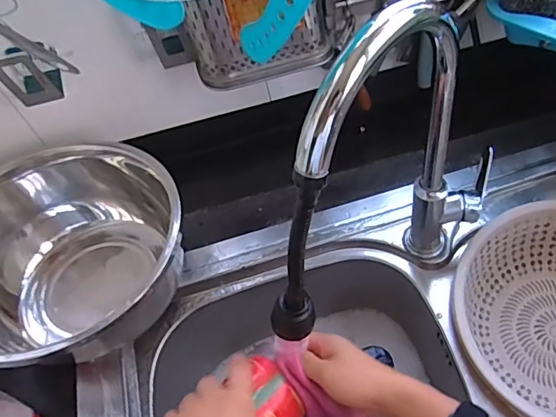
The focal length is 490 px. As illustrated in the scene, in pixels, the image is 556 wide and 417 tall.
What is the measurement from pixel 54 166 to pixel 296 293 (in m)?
0.331

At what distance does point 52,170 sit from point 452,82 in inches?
17.25

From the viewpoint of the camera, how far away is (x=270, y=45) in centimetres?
46.4

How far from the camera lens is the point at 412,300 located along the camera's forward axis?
656 millimetres

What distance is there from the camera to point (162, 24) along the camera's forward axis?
1.383ft

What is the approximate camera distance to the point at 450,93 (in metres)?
0.439

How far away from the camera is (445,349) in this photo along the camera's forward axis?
0.597 metres

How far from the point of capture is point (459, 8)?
67.0 centimetres

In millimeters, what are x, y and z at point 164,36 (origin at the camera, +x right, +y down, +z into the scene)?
(-123, -195, 604)

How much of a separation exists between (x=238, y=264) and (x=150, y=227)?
11.8 centimetres

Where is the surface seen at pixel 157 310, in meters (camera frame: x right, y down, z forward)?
(-0.140, 0.123, 0.630)

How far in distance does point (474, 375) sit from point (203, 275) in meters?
0.368

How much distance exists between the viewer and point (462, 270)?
612 mm

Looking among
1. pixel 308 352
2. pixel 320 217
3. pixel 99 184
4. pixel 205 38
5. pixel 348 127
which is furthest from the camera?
pixel 348 127

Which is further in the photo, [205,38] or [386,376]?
[205,38]

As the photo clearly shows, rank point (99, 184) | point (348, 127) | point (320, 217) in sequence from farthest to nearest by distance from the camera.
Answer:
point (348, 127)
point (320, 217)
point (99, 184)

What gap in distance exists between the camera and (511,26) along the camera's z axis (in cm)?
61.5

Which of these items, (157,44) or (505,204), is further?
(505,204)

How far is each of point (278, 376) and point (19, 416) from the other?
0.279 m

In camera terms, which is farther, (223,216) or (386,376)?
(223,216)

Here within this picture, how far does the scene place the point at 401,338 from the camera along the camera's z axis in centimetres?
74.6

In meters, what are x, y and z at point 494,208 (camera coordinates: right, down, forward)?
(0.315, -0.001, 0.673)

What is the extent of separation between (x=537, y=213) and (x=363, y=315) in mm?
316
